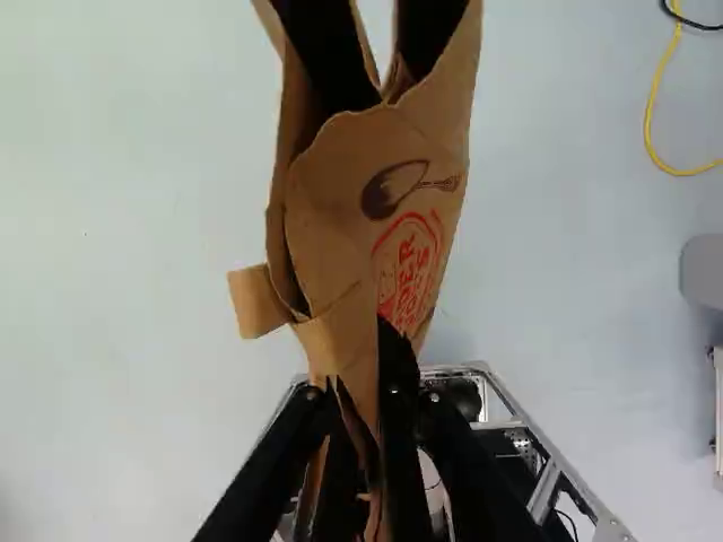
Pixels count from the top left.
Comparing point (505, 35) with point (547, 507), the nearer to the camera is point (547, 507).
